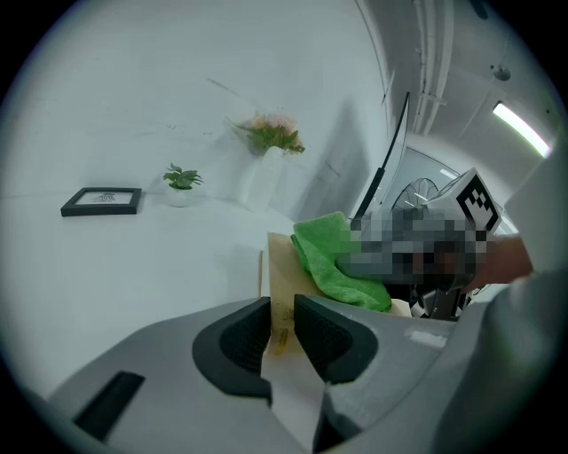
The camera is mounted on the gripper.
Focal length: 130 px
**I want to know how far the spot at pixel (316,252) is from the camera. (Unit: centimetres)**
Around 15.1cm.

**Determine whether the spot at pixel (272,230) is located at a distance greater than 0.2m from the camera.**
yep

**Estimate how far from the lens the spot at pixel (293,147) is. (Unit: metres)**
The camera is 0.356m from the spot at pixel (293,147).

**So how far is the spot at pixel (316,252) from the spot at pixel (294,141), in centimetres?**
The distance is about 33.0cm.

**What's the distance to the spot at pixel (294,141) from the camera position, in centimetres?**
The spot at pixel (294,141) sits about 33.8cm away.

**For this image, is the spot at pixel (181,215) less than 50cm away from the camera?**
yep

